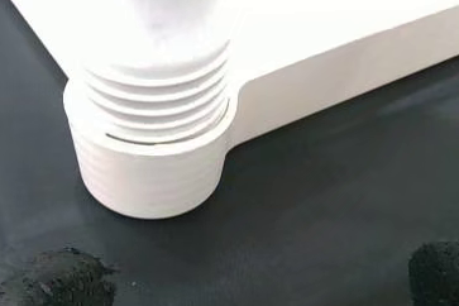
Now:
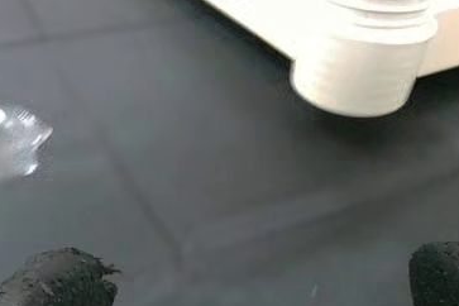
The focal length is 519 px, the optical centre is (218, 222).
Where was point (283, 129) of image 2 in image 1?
hidden
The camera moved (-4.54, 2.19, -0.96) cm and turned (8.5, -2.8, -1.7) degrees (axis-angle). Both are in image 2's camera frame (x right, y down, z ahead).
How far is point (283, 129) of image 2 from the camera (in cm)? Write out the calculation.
Same point in image 1: hidden, so can't triangulate
Depth by eye ~ 25.5 cm
